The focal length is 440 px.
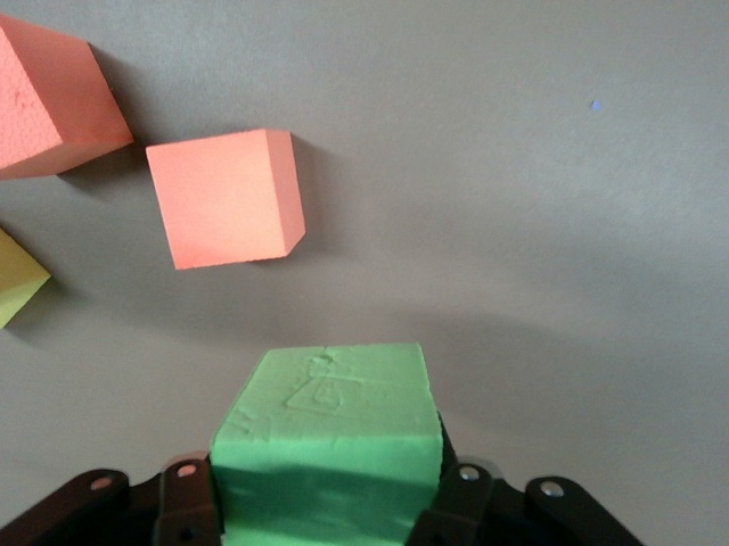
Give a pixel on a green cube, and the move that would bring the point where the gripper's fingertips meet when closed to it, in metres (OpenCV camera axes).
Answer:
[327,439], offset (0.000, -0.023, -0.057)

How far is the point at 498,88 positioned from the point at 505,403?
20.6cm

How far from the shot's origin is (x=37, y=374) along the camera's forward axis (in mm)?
317

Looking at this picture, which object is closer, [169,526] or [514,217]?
[169,526]

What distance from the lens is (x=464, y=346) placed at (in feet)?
0.97

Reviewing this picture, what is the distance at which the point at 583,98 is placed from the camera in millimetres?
250

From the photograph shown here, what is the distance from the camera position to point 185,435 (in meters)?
0.33

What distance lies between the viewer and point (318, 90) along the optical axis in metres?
0.25

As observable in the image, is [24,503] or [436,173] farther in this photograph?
[24,503]

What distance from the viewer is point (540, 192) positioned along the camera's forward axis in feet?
0.87

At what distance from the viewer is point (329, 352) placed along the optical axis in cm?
15.7

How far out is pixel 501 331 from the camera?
0.29 m

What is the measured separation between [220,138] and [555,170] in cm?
18.9

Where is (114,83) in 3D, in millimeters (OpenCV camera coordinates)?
(-149, -114, 257)

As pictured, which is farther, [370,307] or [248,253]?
[370,307]

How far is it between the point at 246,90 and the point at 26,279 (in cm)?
18.4

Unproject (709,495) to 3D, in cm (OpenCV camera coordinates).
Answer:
(25.2, 16.1, 32.5)

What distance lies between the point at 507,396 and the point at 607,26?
0.23 meters
